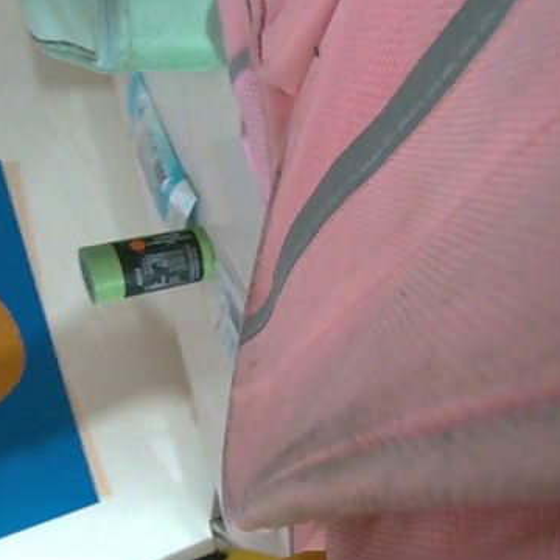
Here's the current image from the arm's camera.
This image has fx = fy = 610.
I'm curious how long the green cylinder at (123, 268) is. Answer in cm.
About 11.0 centimetres.

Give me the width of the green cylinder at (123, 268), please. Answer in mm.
About 47 millimetres.

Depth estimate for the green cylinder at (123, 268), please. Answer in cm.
About 51.2 centimetres.

